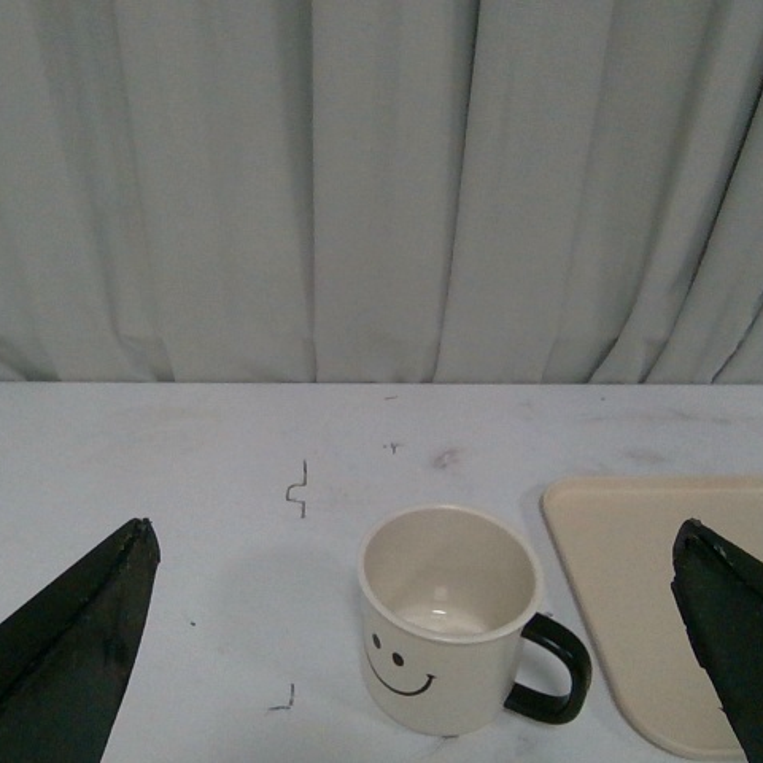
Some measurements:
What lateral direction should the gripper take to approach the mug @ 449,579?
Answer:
right
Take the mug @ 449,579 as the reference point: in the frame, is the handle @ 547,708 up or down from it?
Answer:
down
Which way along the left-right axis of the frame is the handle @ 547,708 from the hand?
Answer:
right
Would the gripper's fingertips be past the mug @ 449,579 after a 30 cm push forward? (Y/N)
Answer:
Y
